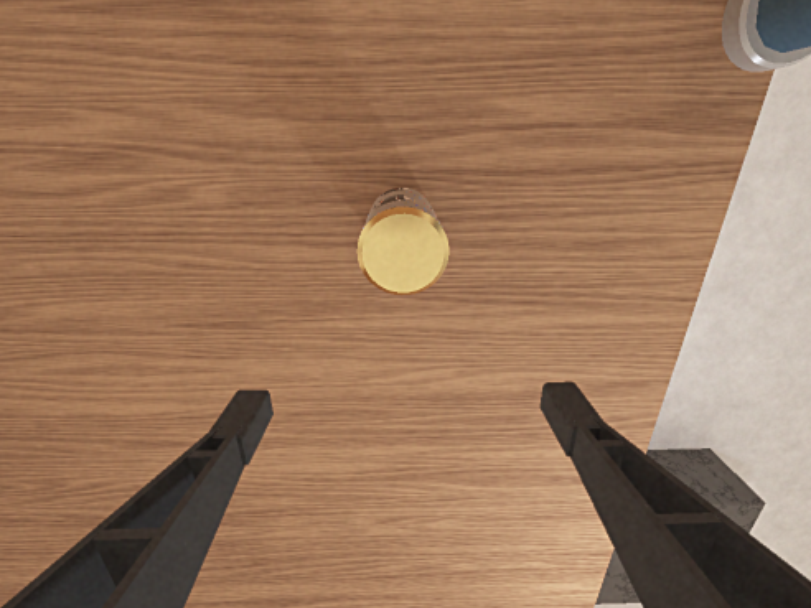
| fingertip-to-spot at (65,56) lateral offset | Left 28.9 centimetres. |
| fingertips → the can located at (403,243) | 16.1 centimetres. |
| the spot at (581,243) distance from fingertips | 34.3 centimetres. |
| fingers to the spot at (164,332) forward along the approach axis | 28.4 centimetres. |
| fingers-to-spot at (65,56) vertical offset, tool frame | Up 14.1 centimetres. |
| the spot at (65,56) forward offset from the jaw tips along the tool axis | 27.7 centimetres. |
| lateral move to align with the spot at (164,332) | Left 27.5 centimetres. |
